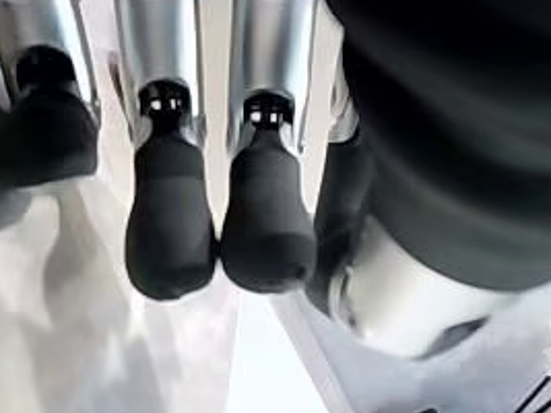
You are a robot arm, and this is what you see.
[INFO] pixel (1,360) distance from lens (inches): 3.8
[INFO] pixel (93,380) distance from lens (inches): 5.2
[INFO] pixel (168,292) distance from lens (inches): 5.0
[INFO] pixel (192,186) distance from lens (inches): 5.5
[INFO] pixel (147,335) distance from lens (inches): 6.7
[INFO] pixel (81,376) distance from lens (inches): 5.0
